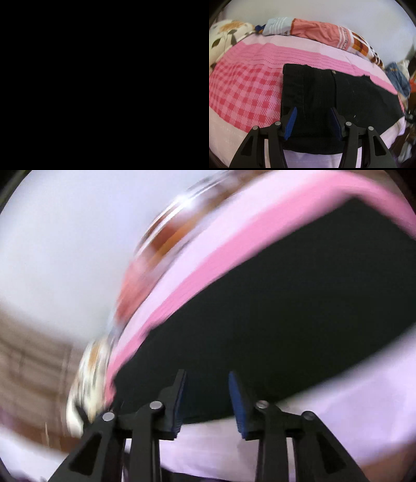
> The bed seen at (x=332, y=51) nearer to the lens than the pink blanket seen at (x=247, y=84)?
No
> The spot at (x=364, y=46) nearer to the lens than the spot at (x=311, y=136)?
No
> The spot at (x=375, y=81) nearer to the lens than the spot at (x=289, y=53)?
No
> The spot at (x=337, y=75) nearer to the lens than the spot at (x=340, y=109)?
No
